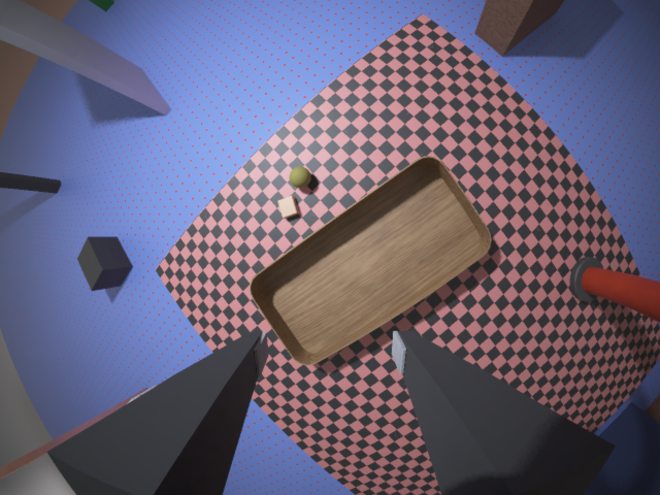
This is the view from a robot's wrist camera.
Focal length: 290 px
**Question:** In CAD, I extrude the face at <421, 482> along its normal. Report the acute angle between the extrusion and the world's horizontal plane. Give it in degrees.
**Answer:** 90

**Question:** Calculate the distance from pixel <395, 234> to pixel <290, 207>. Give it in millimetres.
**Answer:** 197

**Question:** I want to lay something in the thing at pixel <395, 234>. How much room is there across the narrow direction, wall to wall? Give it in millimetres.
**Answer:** 185

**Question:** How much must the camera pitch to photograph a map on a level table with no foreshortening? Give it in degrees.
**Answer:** 11

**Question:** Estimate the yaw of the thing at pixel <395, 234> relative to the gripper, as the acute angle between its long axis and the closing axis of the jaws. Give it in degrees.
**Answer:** 34

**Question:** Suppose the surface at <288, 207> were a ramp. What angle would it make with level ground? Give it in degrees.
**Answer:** 1

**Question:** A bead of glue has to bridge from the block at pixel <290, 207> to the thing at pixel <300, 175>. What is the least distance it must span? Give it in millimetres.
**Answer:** 17

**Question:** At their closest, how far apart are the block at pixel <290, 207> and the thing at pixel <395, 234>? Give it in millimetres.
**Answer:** 54

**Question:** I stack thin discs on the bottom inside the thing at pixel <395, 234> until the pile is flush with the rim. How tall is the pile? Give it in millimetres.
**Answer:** 56

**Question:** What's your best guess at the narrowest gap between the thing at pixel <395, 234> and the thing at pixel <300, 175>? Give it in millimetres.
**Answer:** 84

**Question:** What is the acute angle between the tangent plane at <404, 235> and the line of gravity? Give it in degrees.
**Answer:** 90

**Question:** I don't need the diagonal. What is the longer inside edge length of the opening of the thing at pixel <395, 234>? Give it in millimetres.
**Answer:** 397

